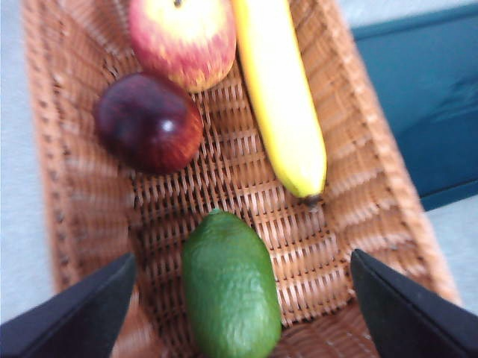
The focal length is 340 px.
Give the straight-line distance between the banana and the tool tip. Give it in centimetres.
Answer:
approx. 13.1 centimetres
Report fingertip-to-apple range. Give it in centimetres.
Answer:
approx. 14.4 centimetres
Relative to where the hand is now, is the dark red-purple fruit left or right?
Answer:
left
Distance from the jaw tips to the avocado along the approach axis, in centimetres?
Answer:
approx. 3.8 centimetres
